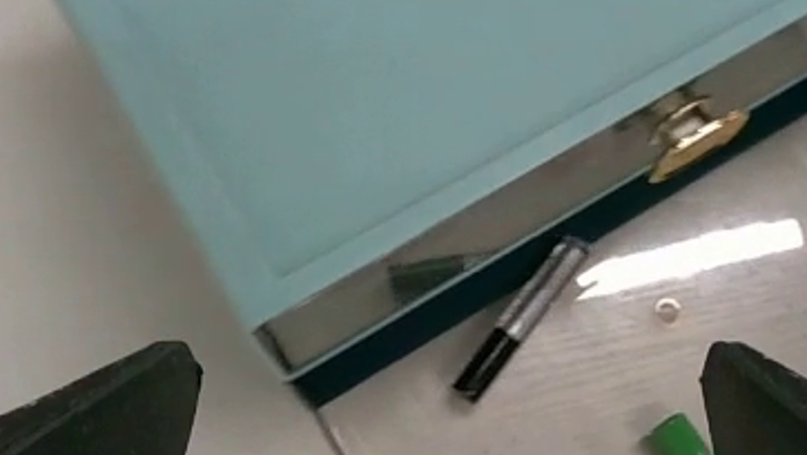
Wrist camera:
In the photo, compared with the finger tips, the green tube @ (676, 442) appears lower.
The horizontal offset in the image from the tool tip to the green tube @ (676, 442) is 3.4 in to the right.
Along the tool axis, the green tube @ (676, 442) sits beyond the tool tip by 3.9 in.
